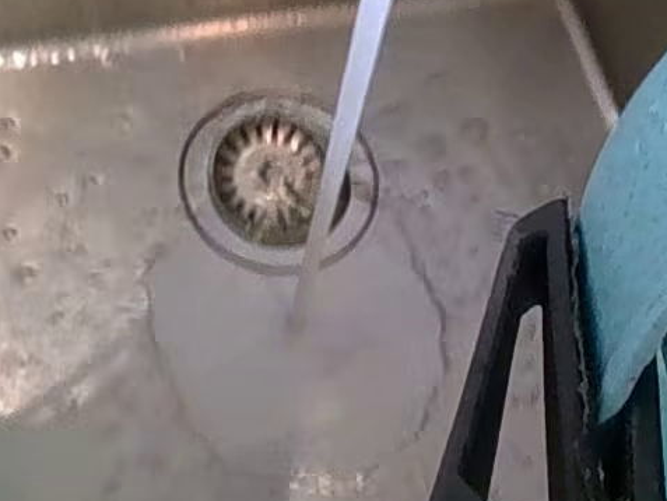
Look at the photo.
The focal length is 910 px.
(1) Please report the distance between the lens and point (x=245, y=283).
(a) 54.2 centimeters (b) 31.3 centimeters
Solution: a
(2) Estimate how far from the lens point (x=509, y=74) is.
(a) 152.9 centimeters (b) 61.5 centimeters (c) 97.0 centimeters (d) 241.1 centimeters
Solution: b
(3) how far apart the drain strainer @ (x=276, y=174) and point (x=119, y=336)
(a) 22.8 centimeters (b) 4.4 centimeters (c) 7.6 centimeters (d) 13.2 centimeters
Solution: d
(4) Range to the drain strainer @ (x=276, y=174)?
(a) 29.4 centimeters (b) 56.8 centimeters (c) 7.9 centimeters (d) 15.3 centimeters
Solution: b
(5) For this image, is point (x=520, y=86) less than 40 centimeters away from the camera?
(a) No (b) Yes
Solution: a
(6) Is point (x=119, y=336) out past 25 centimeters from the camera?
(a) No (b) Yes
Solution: b
